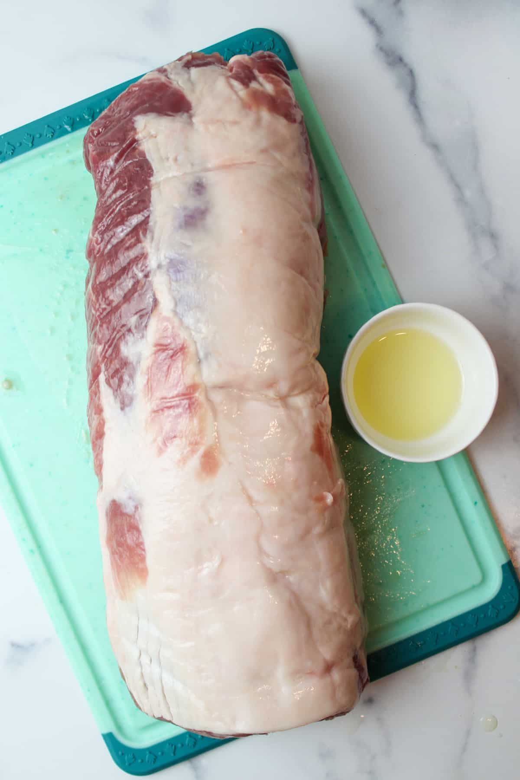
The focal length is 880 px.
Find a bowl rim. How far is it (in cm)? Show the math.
Pixel: (446, 314)
Edges: (416, 302), (421, 463)
Apparent span = √((421 − 416)² + (463 − 302)²) = 161 px
Physical span ≈ 8.9 cm
Distance = focal length × physical span ÷ apparent span = 880 × 8.9 ÷ 161 = 48.6 cm
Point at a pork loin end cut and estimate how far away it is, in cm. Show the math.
Pixel: (215, 407)
Edges: (187, 56), (243, 730)
Apparent span = √((243 − 187)² + (730 − 56)²) = 676 px
Physical span ≈ 32.8 cm
Distance = focal length × physical span ÷ apparent span = 880 × 32.8 ÷ 676 = 42.7 cm
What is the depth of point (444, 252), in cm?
53.7
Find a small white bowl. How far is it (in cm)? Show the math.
Pixel: (471, 380)
Edges: (411, 303), (447, 456)
Apparent span = √((447 − 411)² + (456 − 303)²) = 157 px
Physical span ≈ 8.8 cm
Distance = focal length × physical span ÷ apparent span = 880 × 8.8 ÷ 157 = 49.3 cm
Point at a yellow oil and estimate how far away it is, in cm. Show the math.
Pixel: (407, 384)
Edges: (405, 440), (410, 328)
Apparent span = √((410 − 405)² + (440 − 328)²) = 112 px
Physical span ≈ 6.4 cm
Distance = focal length × physical span ÷ apparent span = 880 × 6.4 ÷ 112 = 50.3 cm
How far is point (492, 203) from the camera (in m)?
0.54
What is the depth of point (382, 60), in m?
0.55
